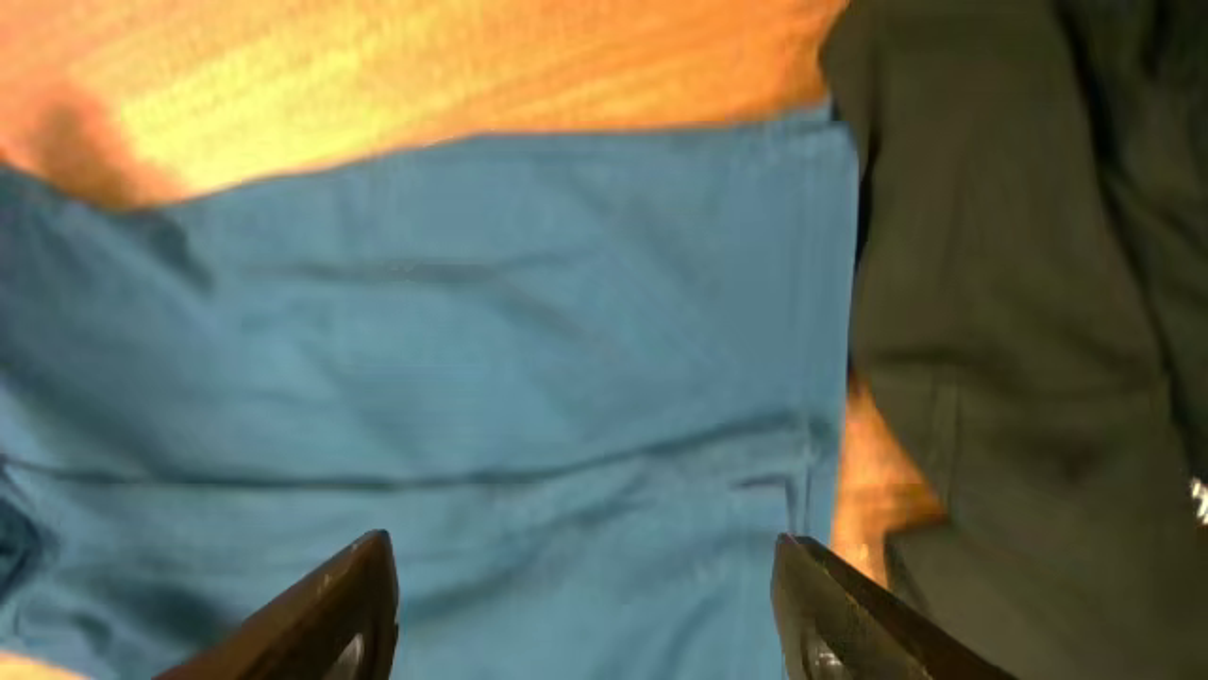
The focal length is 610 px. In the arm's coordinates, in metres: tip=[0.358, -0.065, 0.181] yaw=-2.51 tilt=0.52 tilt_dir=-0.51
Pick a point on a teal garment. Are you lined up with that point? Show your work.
Teal garment: at (480, 346)
Spot straight below the gripper: (698, 433)
Offset right in the image ≈ -0.109 m
Offset up in the image ≈ 0.040 m
Image right, in the arm's axes = (cos(yaw), sin(yaw)) = (cos(-2.51), sin(-2.51)) = (-0.807, -0.590)
Image up, in the arm's axes = (-sin(yaw), cos(yaw)) = (0.590, -0.807)
Move = offset right * image right + offset up * image up = -0.109 * (-0.807, -0.590) + 0.040 * (0.590, -0.807) = (0.112, 0.032) m
New position = tip + move = (0.358, -0.065) + (0.112, 0.032) = (0.470, -0.033) m
Length of the move = sqrt(0.112^2 + 0.032^2) = 0.116 m
Lined up (within 0.02 m)? 0.116 >= 0.02, so no
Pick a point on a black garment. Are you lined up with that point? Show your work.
Black garment: at (1022, 102)
Spot straight below the gripper: (698, 433)
Offset right in the image ≈ 0.118 m
Offset up in the image ≈ 0.124 m
Image right, in the arm's axes = (cos(yaw), sin(yaw)) = (cos(-2.51), sin(-2.51)) = (-0.807, -0.590)
Image up, in the arm's axes = (-sin(yaw), cos(yaw)) = (0.590, -0.807)
Move = offset right * image right + offset up * image up = 0.118 * (-0.807, -0.590) + 0.124 * (0.590, -0.807) = (-0.022, -0.170) m
New position = tip + move = (0.358, -0.065) + (-0.022, -0.170) = (0.336, -0.235) m
Length of the move = sqrt((-0.022)^2 + (-0.170)^2) = 0.171 m
Lined up (within 0.02 m)? 0.171 >= 0.02, so no
